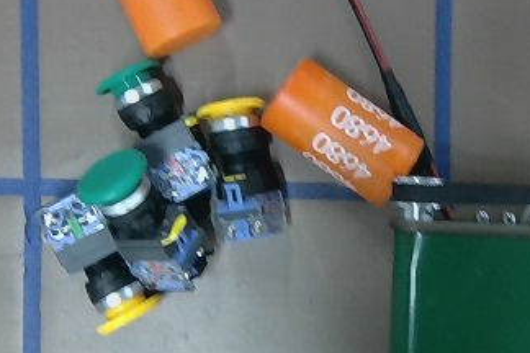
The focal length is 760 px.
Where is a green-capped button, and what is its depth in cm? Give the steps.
Position in the image: (113, 177)
Opposite edges: (81, 198), (145, 159)
Span in pixels = √((145 − 81)² + (198 − 159)²) = 75 px
Physical span ≈ 3.7 cm
Depth = focal length × physical span ÷ span in pixels = 760 × 3.7 ÷ 75 = 37.5 cm
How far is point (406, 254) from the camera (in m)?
0.380
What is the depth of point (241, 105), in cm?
41.2
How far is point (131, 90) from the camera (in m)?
0.411
